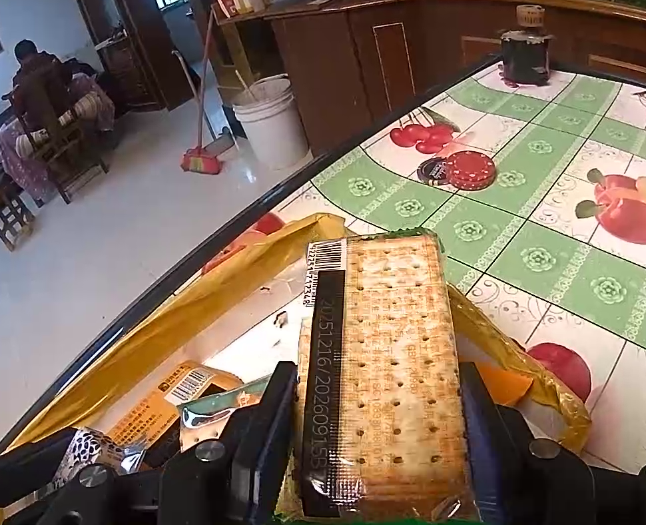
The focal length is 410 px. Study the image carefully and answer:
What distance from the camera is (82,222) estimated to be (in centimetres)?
226.0

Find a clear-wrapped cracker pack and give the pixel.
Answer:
(397, 368)

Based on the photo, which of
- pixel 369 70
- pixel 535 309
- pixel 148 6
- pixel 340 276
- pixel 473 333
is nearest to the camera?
pixel 340 276

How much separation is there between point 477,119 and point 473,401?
13.37 inches

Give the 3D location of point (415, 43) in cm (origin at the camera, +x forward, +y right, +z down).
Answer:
(121.1, 29.2, -73.7)

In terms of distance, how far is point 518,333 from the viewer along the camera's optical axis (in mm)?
197

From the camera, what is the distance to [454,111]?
1.252ft

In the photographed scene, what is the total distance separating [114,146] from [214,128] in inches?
54.57

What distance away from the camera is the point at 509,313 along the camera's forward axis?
20.7 centimetres

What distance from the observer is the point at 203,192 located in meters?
2.001

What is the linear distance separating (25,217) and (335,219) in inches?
131.74

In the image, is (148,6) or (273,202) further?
(148,6)

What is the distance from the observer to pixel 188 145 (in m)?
2.540

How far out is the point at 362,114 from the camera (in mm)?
1435

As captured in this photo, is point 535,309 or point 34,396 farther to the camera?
point 34,396

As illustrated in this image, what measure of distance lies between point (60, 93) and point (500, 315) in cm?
315.0

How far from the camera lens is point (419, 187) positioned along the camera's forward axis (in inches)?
12.13

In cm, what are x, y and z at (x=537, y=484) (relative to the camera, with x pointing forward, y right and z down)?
(6.4, 4.1, 4.4)
